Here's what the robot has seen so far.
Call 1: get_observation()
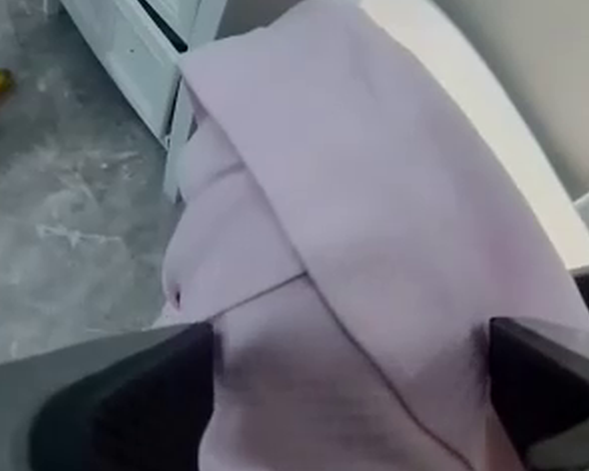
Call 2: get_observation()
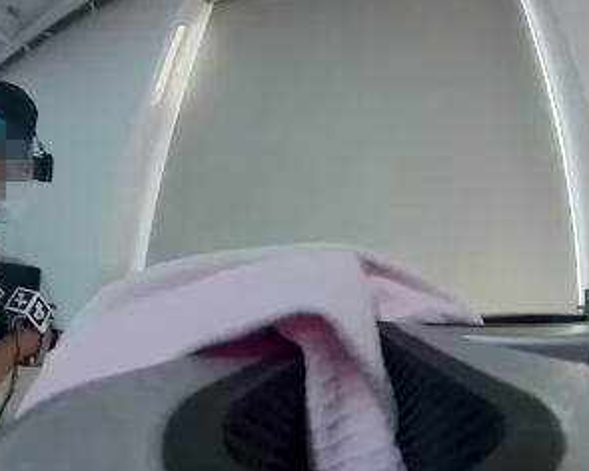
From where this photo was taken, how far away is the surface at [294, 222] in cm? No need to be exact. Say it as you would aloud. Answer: One hundred three centimetres.
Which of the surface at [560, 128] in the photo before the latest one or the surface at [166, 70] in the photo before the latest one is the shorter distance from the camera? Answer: The surface at [166, 70] in the photo before the latest one.
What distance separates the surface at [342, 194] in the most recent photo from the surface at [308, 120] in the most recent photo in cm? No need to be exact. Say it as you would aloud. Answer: Thirty-two centimetres.
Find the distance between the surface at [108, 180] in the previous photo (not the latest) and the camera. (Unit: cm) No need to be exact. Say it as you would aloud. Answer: Seventy-nine centimetres.
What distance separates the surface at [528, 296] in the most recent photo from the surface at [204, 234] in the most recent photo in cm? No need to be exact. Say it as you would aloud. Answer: One hundred eleven centimetres.
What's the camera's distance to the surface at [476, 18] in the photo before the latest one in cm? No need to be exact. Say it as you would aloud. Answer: Fifty-eight centimetres.
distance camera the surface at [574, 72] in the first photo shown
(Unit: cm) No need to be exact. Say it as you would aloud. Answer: Fifty centimetres.
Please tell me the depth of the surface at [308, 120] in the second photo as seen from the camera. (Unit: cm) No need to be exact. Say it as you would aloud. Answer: One hundred six centimetres.
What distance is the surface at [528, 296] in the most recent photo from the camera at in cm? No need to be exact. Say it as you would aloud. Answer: Seventy-two centimetres.
